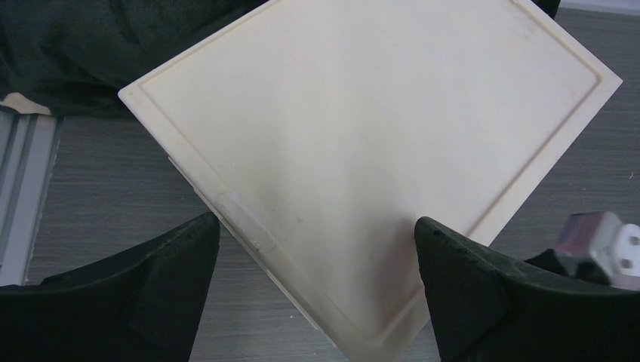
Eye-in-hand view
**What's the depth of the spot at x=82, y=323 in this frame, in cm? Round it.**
6 centimetres

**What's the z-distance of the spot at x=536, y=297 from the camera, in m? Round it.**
0.06 metres

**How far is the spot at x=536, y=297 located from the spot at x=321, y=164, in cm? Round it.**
11 centimetres

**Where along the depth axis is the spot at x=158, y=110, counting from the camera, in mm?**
159 millimetres

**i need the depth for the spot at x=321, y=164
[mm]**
161 millimetres

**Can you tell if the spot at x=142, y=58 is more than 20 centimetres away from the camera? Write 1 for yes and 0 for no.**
1

